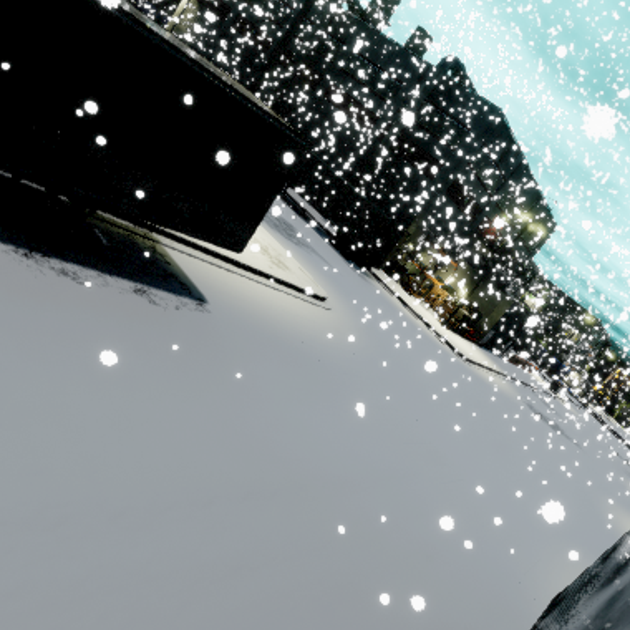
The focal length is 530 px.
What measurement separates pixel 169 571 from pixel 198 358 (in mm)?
5039

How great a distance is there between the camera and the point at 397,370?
1942 cm

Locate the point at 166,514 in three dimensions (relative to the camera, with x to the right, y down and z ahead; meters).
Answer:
(-1.68, 2.33, 6.17)

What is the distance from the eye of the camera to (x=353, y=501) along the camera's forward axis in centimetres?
906

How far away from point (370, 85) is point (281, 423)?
4458cm

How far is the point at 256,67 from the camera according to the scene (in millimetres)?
57045

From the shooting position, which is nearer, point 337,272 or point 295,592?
point 295,592

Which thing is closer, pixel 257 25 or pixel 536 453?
pixel 536 453

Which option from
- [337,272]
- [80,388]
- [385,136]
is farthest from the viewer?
[385,136]

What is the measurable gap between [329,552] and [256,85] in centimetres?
1608

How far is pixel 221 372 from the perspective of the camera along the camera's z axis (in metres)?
10.3

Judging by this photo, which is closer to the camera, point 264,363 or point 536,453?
point 264,363

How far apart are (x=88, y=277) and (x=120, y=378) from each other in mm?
2939

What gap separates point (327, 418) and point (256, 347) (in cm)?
239

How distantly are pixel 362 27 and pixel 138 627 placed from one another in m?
53.3

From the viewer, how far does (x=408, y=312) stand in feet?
116

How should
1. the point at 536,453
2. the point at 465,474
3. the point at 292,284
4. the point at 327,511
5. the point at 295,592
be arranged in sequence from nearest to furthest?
1. the point at 295,592
2. the point at 327,511
3. the point at 465,474
4. the point at 292,284
5. the point at 536,453

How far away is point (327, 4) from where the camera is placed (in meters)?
53.2

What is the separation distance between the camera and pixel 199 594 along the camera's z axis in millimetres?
5429

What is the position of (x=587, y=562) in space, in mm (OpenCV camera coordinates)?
(8335, 7576, 14429)

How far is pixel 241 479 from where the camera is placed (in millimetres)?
7631

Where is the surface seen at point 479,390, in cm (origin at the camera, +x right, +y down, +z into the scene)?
(919, 422, 2810)

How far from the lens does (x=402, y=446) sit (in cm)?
1290
